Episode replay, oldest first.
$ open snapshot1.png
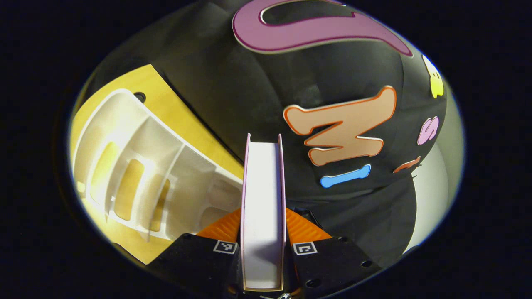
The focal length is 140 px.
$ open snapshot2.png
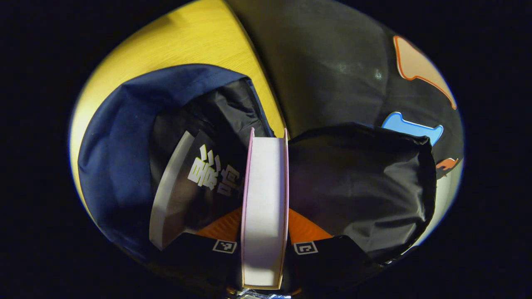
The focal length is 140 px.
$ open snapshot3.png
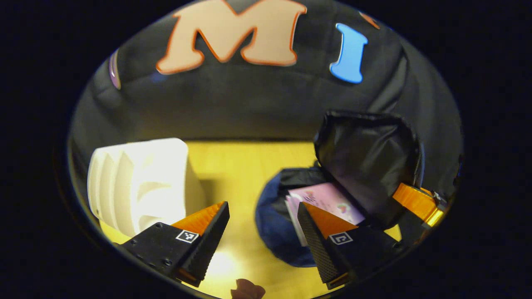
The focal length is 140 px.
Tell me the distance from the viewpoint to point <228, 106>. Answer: 12.5 inches
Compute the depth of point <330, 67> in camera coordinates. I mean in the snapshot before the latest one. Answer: 7.6 inches
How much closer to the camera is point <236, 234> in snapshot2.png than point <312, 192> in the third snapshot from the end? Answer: 22.5 inches
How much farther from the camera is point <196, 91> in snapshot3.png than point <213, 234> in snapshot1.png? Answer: 7.3 inches
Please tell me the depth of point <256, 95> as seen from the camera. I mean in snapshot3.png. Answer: 11.8 inches
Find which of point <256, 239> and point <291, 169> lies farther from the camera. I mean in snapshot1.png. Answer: point <291, 169>
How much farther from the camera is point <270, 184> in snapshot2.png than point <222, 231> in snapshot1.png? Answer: 1.1 inches
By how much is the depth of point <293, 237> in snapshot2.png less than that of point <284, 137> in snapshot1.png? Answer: 11.8 inches
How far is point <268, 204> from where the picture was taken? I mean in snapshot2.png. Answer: 4.0 inches
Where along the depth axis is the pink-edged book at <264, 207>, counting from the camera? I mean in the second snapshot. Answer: 4.0 inches
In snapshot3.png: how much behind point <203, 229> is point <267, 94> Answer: 8.7 inches
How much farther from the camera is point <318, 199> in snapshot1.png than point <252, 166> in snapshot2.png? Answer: 23.6 inches
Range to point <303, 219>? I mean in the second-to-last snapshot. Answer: 4.1 inches
